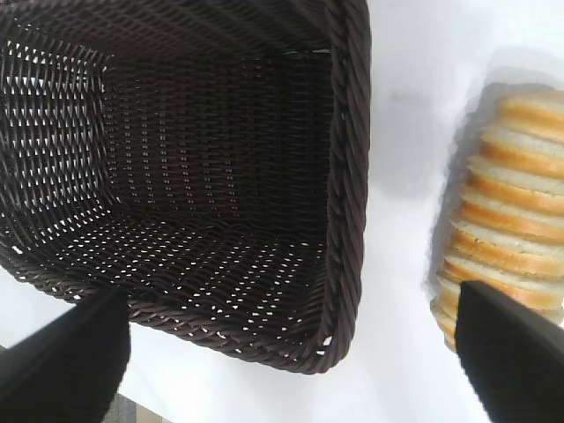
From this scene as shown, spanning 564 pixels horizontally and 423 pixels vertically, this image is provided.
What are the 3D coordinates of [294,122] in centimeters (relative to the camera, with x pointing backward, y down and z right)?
(-35.3, -6.2, 0.8)

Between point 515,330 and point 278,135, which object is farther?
point 278,135

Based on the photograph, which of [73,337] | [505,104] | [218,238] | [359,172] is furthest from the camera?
[218,238]

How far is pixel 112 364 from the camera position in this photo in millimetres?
111

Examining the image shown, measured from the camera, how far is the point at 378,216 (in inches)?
13.35

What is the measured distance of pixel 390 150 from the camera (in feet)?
1.08

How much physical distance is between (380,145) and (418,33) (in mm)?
81

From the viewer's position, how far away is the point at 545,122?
25.8 centimetres

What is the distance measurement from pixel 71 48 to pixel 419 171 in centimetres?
29.2

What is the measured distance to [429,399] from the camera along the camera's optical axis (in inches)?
13.04

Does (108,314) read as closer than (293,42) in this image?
Yes

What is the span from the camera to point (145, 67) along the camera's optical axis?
40.3cm

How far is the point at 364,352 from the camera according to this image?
0.35 meters

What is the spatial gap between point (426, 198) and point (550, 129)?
0.297 ft

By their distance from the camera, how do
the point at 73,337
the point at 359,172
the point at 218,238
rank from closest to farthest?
the point at 73,337 < the point at 359,172 < the point at 218,238

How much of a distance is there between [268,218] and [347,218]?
0.17 m

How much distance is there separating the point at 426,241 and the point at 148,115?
0.850 ft

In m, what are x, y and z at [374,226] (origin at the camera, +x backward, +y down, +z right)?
(-0.341, 0.018, 0.068)

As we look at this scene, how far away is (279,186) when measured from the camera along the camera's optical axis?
0.36 m

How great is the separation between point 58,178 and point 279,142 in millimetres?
194

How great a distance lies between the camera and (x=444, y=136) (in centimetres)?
31.4

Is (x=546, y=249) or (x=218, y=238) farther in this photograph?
(x=218, y=238)

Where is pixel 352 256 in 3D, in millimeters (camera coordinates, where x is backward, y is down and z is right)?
(-210, 26, 31)
